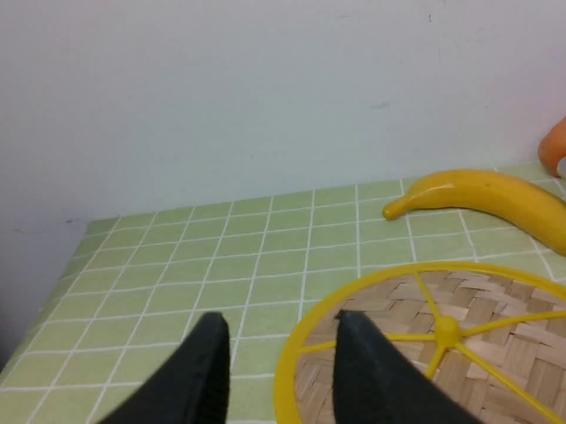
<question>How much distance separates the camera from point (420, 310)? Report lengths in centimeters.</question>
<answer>35.7 cm</answer>
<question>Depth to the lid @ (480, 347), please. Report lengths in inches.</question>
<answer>12.1 in</answer>
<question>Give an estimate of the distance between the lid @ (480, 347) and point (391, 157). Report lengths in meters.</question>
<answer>0.294 m</answer>
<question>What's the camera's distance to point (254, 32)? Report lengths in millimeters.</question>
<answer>506 mm</answer>
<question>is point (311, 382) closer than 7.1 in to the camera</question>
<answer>no</answer>
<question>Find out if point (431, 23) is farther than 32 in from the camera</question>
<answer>no</answer>
